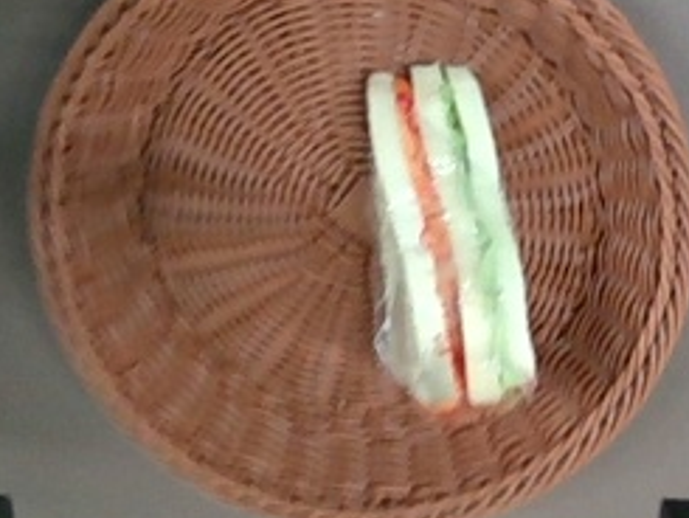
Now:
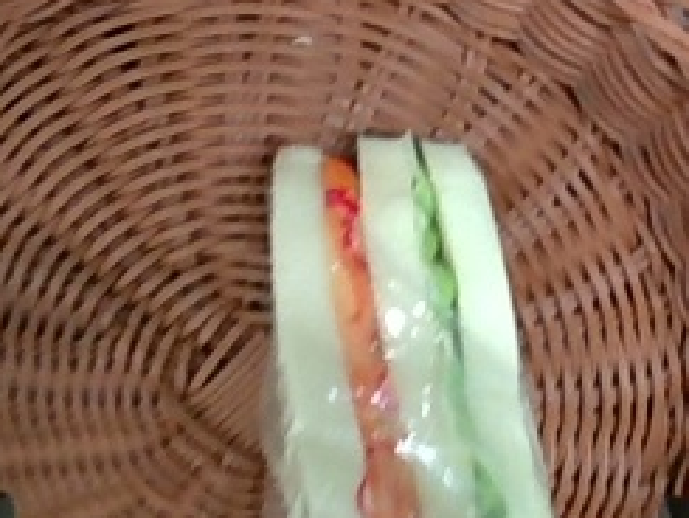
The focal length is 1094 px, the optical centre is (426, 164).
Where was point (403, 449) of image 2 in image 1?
[443, 217]
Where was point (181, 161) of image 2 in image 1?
[316, 84]
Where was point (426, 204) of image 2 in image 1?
[447, 99]
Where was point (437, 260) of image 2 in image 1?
[455, 126]
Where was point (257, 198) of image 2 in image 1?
[359, 101]
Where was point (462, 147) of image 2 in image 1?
[466, 68]
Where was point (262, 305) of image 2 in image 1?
[364, 159]
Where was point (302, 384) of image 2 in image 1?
[391, 186]
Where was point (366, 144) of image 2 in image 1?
[415, 70]
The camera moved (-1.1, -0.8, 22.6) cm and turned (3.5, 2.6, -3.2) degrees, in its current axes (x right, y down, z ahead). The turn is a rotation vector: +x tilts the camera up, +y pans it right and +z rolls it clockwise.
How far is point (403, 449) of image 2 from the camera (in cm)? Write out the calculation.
Match in image 1: (443, 217)
Lens distortion: small
Corrected for the turn = (443, 217) rotated by (-3.5, -2.6, 3.2) degrees = (388, 284)
Shift in y = 284 - 449 = -165 px
Pixels from centre = 284 - 164 = 120 px
Depth = (focal length * move down - pixels from centre * move ahead) / shift = (1094 * (-0.8) - 120 * 22.6) / (-165) = (-875.2 - 2712) / (-165) = -3587.2 / (-165) = 21.7 cm
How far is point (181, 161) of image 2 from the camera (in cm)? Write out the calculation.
Match in image 1: (316, 84)
Lens distortion: small
Corrected for the turn = (316, 84) rotated by (-3.5, -2.6, 3.2) degrees = (269, 143)
Shift in x = 269 - 181 = 88 px
Pixels from centre = 269 - 426 = -157 px
Depth = (focal length * move right - pixels from centre * move ahead) / shift = (1094 * (-1.1) - (-157) * 22.6) / 88 = (-1203.4 - (-3548.2)) / 88 = 2344.8 / 88 = 26.6 cm
